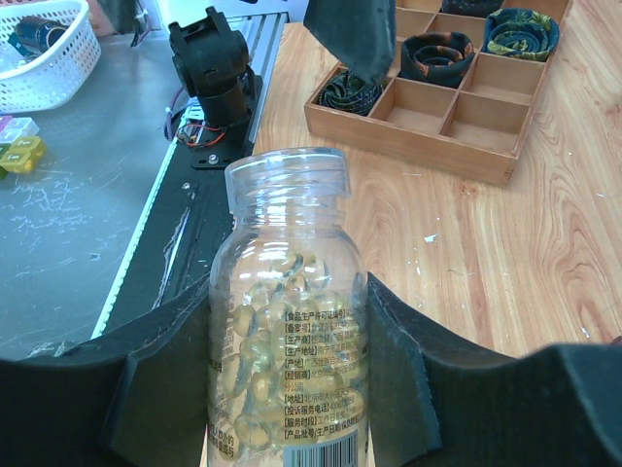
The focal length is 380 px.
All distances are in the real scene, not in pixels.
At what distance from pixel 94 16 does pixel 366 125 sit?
64.2 cm

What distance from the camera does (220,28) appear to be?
1.418ft

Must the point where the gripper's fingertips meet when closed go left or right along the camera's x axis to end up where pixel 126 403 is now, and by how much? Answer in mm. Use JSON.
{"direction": "left", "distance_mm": 25}

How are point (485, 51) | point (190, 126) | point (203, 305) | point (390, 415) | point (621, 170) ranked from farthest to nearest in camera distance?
point (190, 126)
point (485, 51)
point (621, 170)
point (203, 305)
point (390, 415)

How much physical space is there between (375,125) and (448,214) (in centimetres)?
13.6

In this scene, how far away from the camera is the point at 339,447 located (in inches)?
3.82

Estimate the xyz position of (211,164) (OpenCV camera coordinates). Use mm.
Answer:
(-130, -89, 509)

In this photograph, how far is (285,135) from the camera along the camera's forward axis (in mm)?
532

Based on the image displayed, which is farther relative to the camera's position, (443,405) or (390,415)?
(390,415)

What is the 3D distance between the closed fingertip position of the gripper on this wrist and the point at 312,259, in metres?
0.05

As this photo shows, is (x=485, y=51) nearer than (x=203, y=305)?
No

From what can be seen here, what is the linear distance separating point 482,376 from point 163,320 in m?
0.07

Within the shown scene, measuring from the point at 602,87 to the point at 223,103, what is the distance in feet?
1.65

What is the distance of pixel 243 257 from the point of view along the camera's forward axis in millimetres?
102

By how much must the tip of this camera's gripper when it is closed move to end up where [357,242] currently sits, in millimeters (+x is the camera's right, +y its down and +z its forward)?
(60, -7, 268)

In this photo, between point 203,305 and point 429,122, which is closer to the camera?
point 203,305

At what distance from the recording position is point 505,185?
0.43 metres

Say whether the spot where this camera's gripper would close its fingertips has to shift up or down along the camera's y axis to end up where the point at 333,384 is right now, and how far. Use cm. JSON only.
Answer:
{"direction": "down", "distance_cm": 2.0}

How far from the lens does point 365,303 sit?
0.11 meters

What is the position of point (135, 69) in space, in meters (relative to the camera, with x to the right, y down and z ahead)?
(-0.313, -0.292, 0.679)

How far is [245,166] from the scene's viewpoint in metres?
0.11

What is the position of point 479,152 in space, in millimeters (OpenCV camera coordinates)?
(186, -85, 408)

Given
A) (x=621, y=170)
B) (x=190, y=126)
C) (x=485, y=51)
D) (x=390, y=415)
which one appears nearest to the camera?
(x=390, y=415)

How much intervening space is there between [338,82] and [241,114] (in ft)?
0.48

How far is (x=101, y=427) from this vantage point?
60mm

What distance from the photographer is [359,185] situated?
0.46m

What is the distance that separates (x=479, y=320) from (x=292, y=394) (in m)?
0.31
